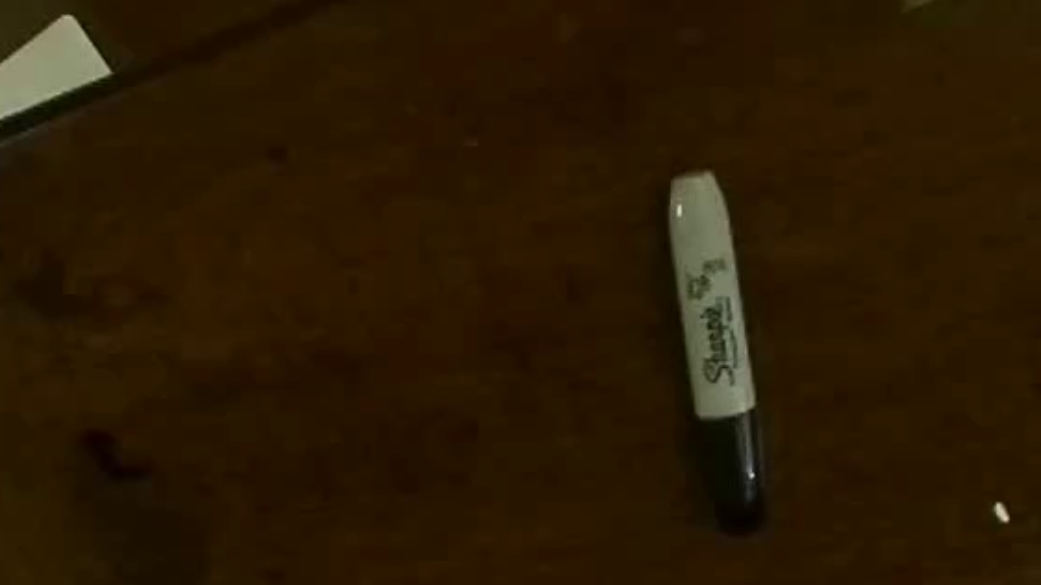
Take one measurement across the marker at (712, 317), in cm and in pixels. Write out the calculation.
Real size ≈ 13.3 cm
Endpoints: (694, 173), (740, 531)
Size in pixels = √((740 − 694)² + (531 − 173)²) = 361 px
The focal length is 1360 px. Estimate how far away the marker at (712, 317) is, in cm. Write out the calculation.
Depth = focal length × real size / size in pixels = 1360 × 13.3 / 361 = 50.1 cm
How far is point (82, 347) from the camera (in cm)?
52.3
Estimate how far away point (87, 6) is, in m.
0.562
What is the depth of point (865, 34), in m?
0.432
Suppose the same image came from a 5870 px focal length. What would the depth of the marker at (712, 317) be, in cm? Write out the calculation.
Depth = focal length × real size / size in pixels = 5870 × 13.3 / 361 = 216.3 cm
